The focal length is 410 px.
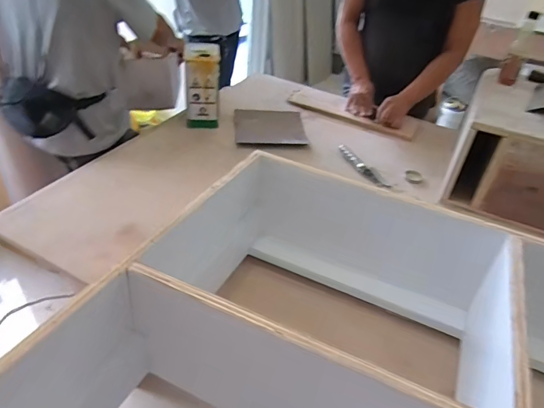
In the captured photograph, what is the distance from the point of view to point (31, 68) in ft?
3.776

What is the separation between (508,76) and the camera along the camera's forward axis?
47.74 inches

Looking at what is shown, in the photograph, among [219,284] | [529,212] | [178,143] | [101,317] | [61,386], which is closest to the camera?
[61,386]

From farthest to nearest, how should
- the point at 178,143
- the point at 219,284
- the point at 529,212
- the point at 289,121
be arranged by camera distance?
the point at 289,121, the point at 178,143, the point at 529,212, the point at 219,284

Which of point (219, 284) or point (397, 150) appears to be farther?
point (397, 150)

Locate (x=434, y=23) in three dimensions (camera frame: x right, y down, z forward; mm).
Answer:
(567, -629, 1441)

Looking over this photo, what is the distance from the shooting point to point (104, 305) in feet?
1.690

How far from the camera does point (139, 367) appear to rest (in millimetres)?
627

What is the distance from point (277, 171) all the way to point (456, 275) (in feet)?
1.336

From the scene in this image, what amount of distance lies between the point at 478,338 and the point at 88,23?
1110 mm

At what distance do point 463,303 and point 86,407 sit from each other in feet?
2.154

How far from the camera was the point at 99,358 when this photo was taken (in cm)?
51.3

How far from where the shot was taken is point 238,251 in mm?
854

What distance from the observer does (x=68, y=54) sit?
3.560 feet

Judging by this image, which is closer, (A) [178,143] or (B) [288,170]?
(B) [288,170]

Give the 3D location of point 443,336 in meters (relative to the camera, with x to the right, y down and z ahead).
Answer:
(0.326, 0.251, 0.783)

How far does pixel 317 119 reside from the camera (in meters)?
1.488

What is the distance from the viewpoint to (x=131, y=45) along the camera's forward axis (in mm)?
1648

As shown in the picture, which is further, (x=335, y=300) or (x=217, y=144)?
(x=217, y=144)

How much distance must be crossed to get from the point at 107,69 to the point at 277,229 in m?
0.722

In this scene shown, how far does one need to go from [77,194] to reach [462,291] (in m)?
0.911

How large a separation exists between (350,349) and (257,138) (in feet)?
2.592

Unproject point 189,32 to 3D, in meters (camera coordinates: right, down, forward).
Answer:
(-0.418, -0.870, 2.097)
